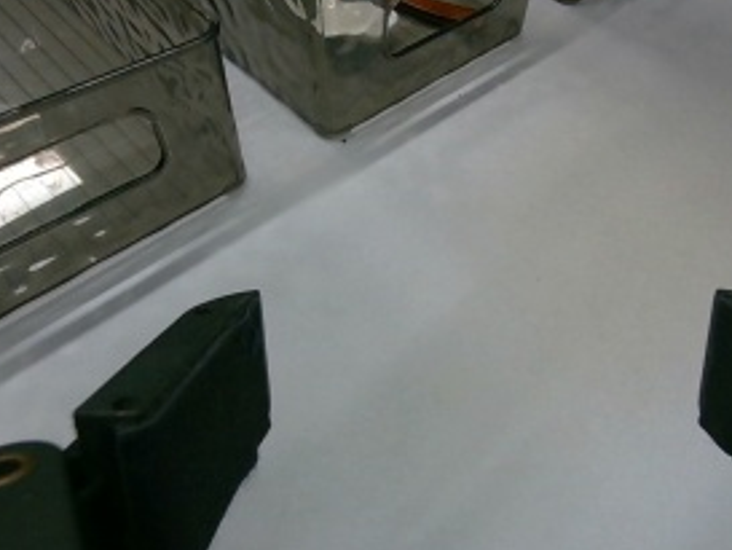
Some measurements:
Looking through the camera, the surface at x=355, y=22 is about 244 mm away.
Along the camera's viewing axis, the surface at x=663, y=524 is 185 mm out.
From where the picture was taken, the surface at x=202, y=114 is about 229 mm away.
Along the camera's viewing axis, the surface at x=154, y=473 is 67 mm out.
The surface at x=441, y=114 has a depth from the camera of 299 mm.
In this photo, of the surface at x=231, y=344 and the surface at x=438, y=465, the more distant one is the surface at x=438, y=465.
